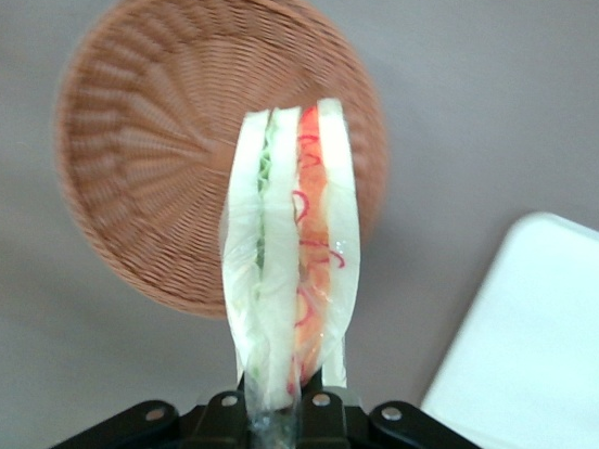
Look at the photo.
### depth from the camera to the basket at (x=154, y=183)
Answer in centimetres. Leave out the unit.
42.0

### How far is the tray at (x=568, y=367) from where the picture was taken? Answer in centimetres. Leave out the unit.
41.6

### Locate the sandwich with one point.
(x=291, y=248)

